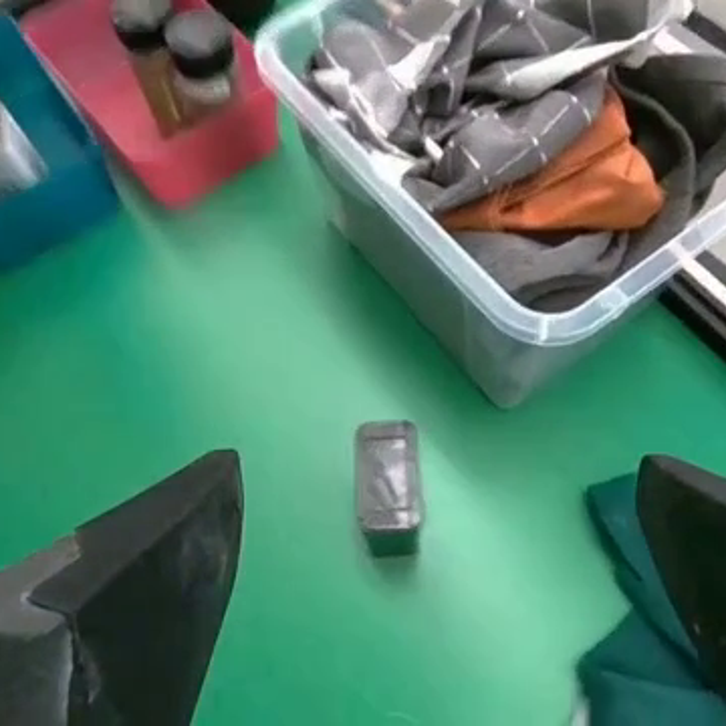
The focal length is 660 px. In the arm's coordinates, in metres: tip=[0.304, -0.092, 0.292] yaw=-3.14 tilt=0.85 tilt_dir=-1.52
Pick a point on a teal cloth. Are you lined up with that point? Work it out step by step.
Teal cloth: at (646, 686)
Spot straight below the gripper: (428, 647)
Error right in the picture ≈ 0.111 m
Error up in the picture ≈ -0.021 m
Picture right, in the arm's axes = (cos(yaw), sin(yaw)) = (cos(-3.14), sin(-3.14)) = (-1.000, -0.002)
Picture up, in the arm's axes = (-sin(yaw), cos(yaw)) = (0.002, -1.000)
Move = error right × picture right + error up × picture up = 0.111 × (-1.000, -0.002) + (-0.021) × (0.002, -1.000) = (-0.111, 0.021) m
New position = tip + move = (0.304, -0.092) + (-0.111, 0.021) = (0.193, -0.071) m
Distance to move = √((-0.111)² + 0.021²) = 0.113 m
Lined up (within 0.02 m)? 0.113 ≥ 0.02, so no
